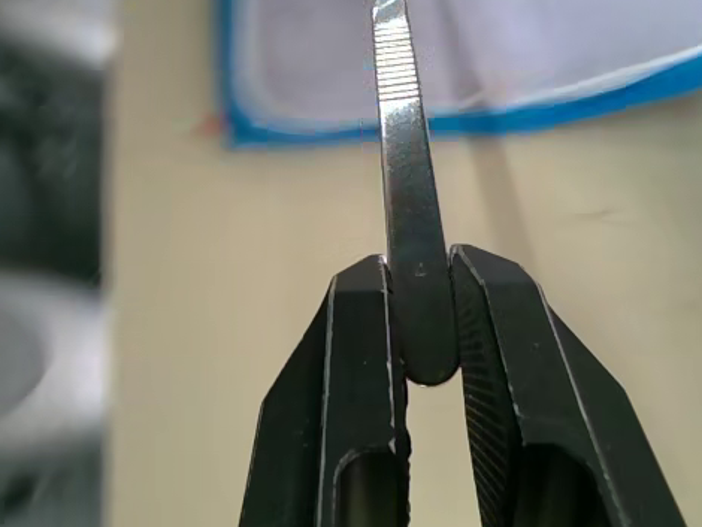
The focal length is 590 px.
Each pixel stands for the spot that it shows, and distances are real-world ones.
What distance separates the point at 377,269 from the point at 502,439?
0.034 m

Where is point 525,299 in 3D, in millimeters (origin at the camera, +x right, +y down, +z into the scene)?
(23, 5, 76)

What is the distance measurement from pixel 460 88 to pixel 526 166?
0.037 metres

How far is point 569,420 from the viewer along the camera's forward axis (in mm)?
61

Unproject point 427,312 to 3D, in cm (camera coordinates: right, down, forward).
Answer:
(1.1, 0.7, 8.4)

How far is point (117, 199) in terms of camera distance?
0.625 ft

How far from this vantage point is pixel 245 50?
20.5cm

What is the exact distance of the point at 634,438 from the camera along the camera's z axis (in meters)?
0.061

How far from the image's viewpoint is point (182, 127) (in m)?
0.199

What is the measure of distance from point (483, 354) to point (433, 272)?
0.068ft

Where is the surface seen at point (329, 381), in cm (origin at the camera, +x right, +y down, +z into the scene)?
(-0.2, 1.3, 6.7)

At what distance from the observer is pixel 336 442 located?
2.40 inches

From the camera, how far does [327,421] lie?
63mm

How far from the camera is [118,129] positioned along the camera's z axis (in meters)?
0.197

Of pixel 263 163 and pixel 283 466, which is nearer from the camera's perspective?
pixel 283 466

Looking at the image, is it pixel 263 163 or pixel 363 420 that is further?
pixel 263 163

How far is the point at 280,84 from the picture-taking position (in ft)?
0.666

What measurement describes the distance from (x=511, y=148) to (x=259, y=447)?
174mm

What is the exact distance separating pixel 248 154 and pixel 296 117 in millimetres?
21

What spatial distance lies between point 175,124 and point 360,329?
151 millimetres
